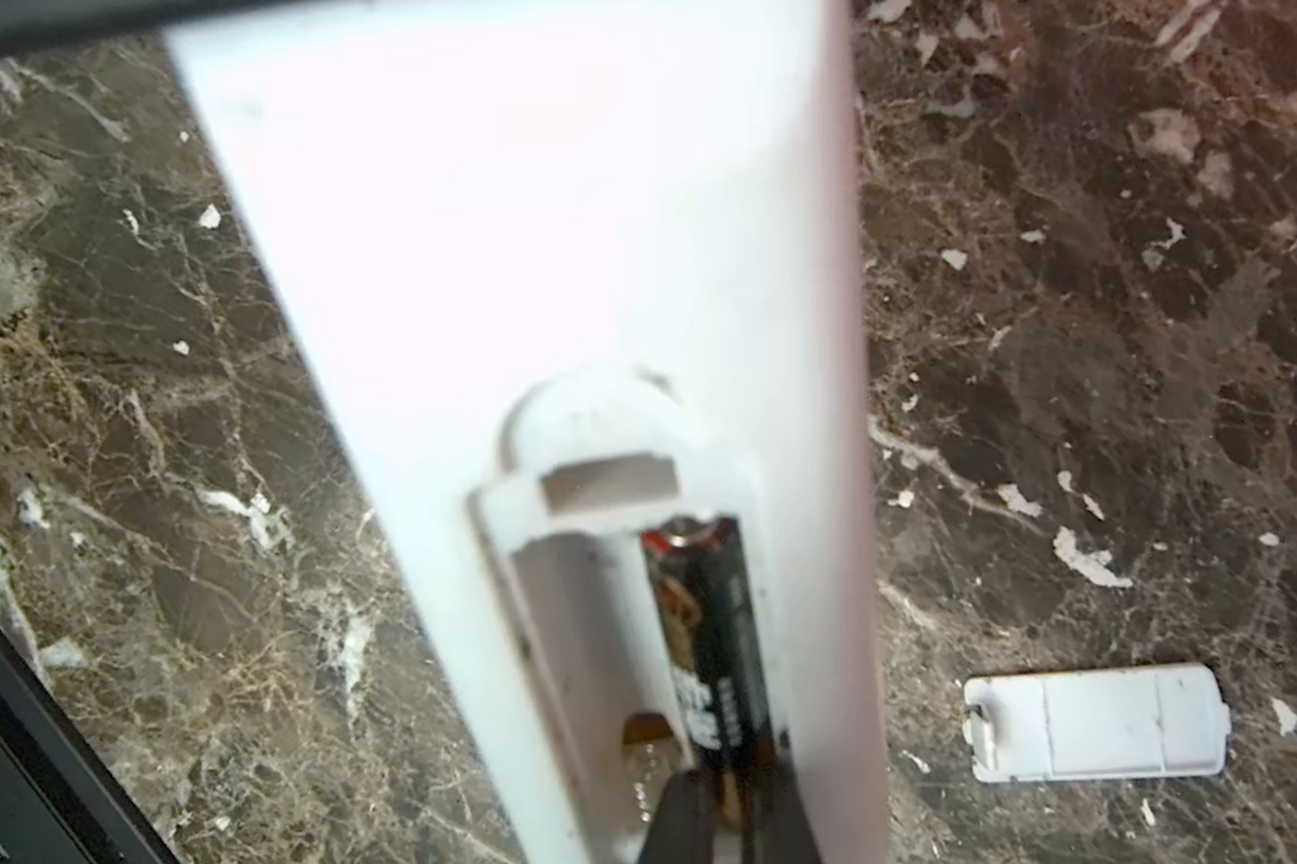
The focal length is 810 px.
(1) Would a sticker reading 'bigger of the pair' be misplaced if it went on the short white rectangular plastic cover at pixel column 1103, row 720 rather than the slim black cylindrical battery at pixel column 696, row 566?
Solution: no
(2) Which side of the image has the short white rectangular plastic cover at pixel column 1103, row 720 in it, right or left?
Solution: right
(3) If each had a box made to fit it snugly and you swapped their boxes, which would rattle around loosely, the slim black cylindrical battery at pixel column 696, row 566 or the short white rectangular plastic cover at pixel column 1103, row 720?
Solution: the slim black cylindrical battery
